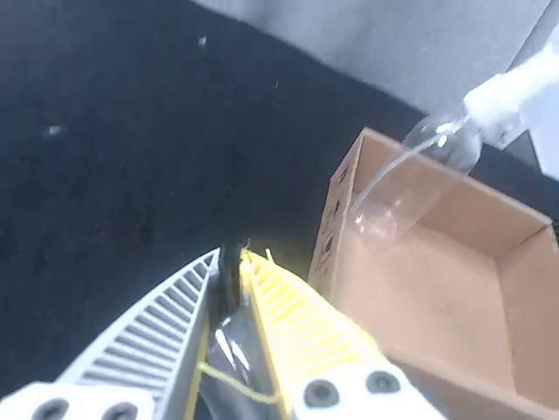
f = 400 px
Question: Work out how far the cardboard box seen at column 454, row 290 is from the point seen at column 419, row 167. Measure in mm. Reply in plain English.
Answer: Going straight from the cardboard box seen at column 454, row 290 to the point seen at column 419, row 167 covers 100 millimetres.

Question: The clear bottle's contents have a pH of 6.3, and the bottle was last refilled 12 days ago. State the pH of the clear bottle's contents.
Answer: The contents of the clear bottle have a pH of 6.3.

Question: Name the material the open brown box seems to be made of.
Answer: Cardboard

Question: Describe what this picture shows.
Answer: A gripper with one grey and one yellow ribbed finger is over a dark surface, beside an open brown box with a clear bottle with a white top leaning in it.

